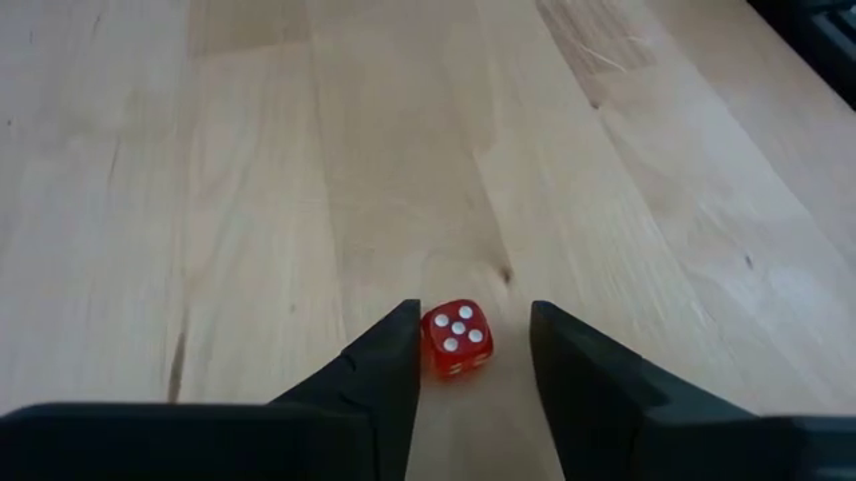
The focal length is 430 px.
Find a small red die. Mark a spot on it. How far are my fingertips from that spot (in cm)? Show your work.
Where the fingertips would meet: at (472, 320), depth ≈ 11.0 cm
Small red die: at (458, 338), depth ≈ 11.4 cm
Ahead = object depth − fingertip depth = 11.4 − 11.0 = 0.4 cm
Right of the fingertips ≈ -0.3 cm
Down from the fingertips ≈ 0.6 cm
Straight-line distance = √(ahead² + right² + down²) = √(0.4² + (-0.3)² + 0.6²) = 0.8 cm
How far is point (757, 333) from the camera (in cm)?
12.9
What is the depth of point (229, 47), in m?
0.18
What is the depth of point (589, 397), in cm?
7.4
